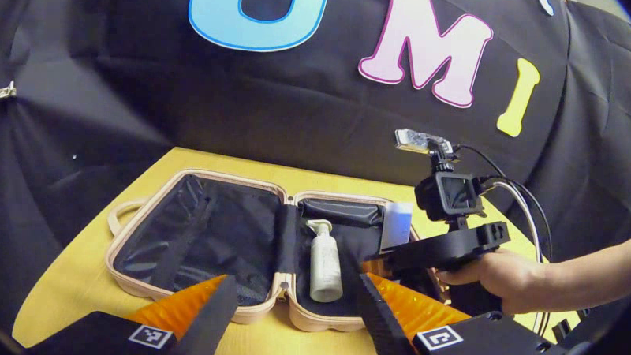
Estimate how far from the lens the suitcase at pixel (237, 246) is. A rough figure will do. 349 mm
Estimate how far from the lens the white pump bottle at pixel (325, 263) is. A rough figure will do. 366 mm
Estimate how far from the lens the point at (186, 160) is. A rough figure will do. 618 mm
Estimate how far from the lens the point at (393, 310) is. A rough figure will do. 102 mm
Estimate how far from the lens the point at (252, 84) is. A rough figure will do. 515 mm
Estimate how far from the lens the point at (203, 249) is. A rough figure will do. 327 mm
Tell me if the point at (448, 119) is nearer to the camera than 400 mm. nope
What's the camera depth reading for the point at (122, 58)? A rough figure will do. 404 mm
